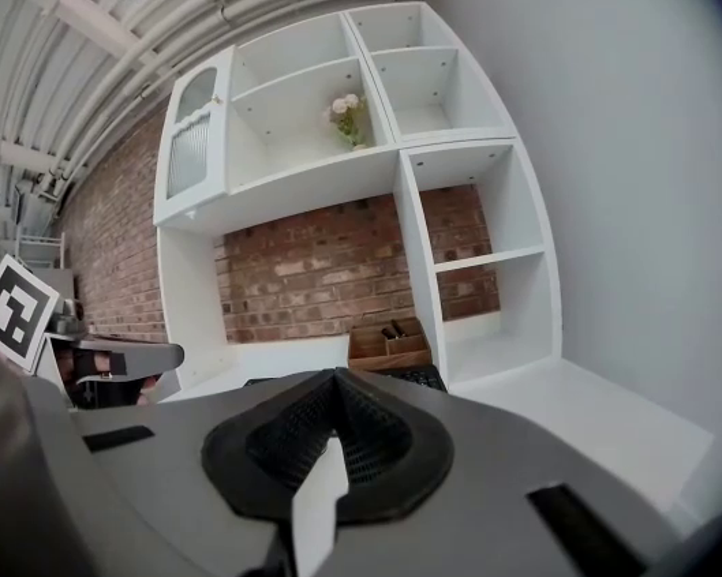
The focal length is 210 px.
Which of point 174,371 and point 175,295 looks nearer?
point 175,295

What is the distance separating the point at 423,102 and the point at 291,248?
719mm

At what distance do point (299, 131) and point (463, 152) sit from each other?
56.5 centimetres

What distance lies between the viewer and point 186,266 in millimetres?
524

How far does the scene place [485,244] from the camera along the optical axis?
660mm

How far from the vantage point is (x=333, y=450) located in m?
0.276

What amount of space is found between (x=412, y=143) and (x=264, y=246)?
2.023 ft

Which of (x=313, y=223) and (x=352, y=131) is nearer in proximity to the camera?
(x=352, y=131)

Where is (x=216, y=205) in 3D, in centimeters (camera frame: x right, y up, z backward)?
(-37.0, 21.2, -42.3)

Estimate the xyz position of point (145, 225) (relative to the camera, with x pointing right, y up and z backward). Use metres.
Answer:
(-1.232, 0.340, -0.770)

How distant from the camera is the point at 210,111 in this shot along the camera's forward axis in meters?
0.369

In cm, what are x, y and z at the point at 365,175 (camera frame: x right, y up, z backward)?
(1.5, 27.8, -46.2)

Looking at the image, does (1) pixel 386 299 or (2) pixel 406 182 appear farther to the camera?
(1) pixel 386 299

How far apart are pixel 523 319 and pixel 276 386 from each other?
1.993 ft

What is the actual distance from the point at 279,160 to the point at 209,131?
26.8 cm

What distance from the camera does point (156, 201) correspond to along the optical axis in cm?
40.3

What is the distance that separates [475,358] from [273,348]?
2.014 ft

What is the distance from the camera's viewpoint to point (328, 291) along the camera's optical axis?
714 mm

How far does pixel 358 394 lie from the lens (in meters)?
0.088

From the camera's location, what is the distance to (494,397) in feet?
1.082

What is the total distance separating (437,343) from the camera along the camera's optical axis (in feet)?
1.299
